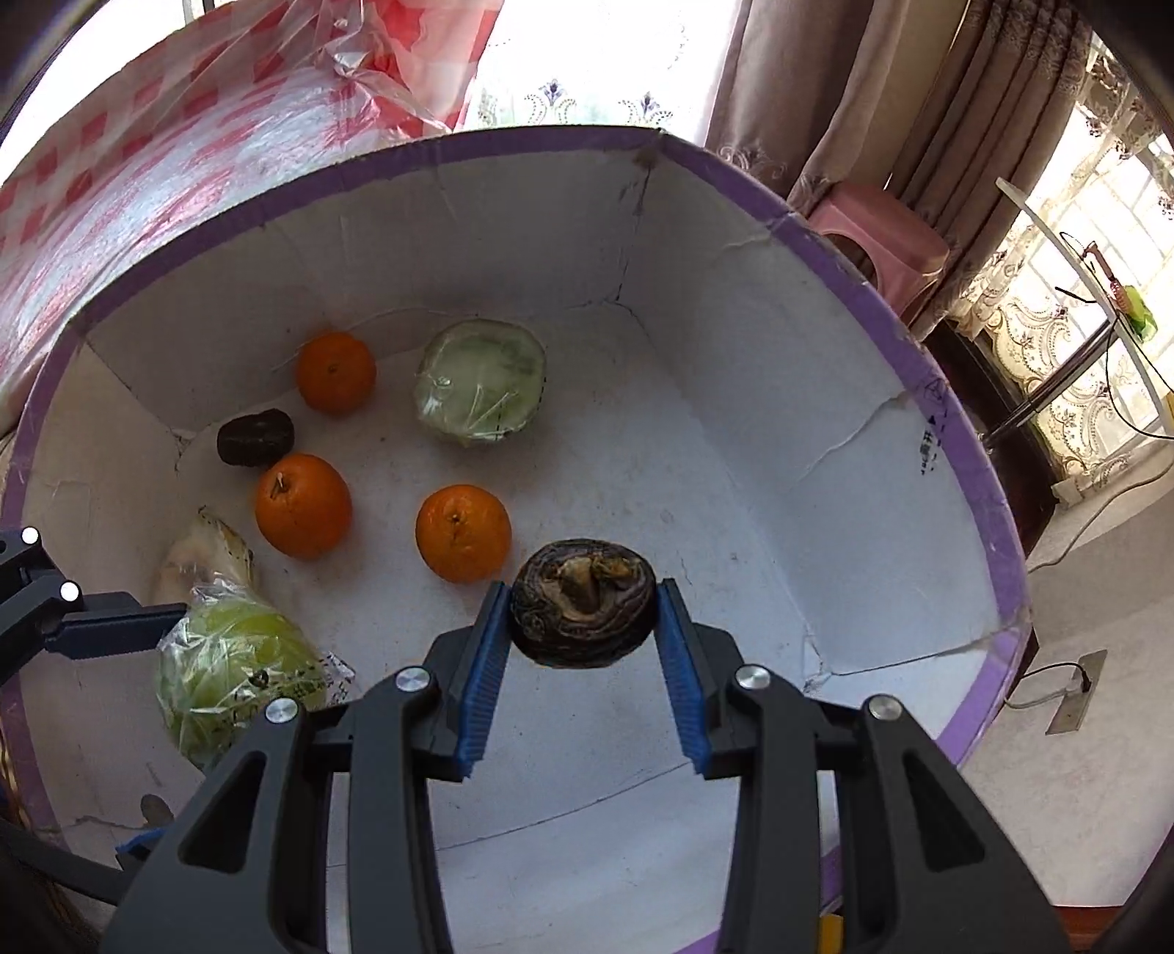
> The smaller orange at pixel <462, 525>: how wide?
About 36 mm.
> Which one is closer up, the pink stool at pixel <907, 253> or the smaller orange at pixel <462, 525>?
The smaller orange.
